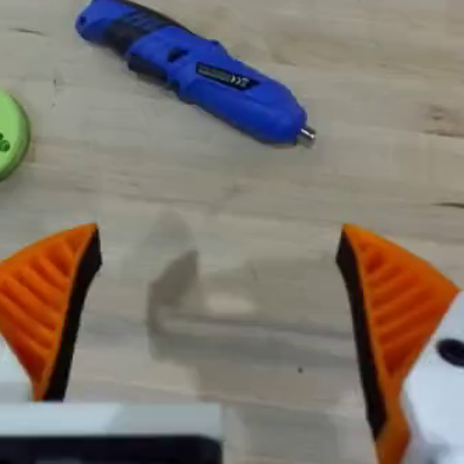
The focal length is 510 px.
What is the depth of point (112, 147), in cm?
43.5
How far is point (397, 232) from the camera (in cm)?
42.5
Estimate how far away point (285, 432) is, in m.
0.401
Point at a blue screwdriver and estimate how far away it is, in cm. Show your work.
Location: (169, 53)
Endpoints: (184, 101), (215, 41)
Size in pixels = √((215 − 184)² + (101 − 41)²) = 68 px
Actual size ≈ 5.4 cm
Distance = focal length × actual size / size in pixels = 510 × 5.4 / 68 = 40.5 cm
